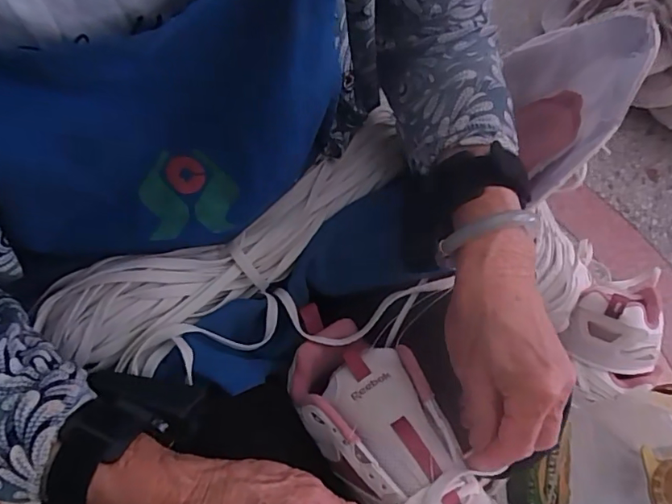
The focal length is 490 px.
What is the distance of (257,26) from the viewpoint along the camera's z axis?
25.8 cm

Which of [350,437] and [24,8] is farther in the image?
[350,437]

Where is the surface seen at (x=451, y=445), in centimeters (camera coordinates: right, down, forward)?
(7.4, 12.5, 31.8)

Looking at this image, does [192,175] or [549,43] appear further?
[549,43]

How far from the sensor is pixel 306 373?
1.271ft

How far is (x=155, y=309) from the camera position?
0.347 m

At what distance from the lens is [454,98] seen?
0.323 meters

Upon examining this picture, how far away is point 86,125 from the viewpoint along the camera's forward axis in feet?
0.884

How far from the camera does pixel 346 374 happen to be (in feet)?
1.123

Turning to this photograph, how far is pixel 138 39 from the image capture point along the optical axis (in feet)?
0.788

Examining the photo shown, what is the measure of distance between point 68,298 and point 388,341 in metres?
0.237

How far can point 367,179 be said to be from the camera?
42.3cm

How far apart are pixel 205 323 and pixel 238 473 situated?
0.440 ft

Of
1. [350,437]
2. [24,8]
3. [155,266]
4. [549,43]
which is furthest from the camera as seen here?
[549,43]

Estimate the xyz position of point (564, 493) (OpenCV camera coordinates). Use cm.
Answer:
(23.5, 24.9, 50.8)

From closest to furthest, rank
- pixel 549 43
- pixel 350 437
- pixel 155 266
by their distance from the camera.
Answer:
pixel 350 437, pixel 155 266, pixel 549 43

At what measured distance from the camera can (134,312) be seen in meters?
0.343

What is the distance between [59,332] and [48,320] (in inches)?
0.75

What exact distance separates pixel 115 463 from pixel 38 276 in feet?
0.610

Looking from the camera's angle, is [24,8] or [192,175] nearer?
[24,8]

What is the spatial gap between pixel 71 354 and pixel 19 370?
70mm

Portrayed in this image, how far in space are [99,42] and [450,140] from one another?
207mm

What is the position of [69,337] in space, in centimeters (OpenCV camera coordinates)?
(-18.2, 5.9, 33.7)
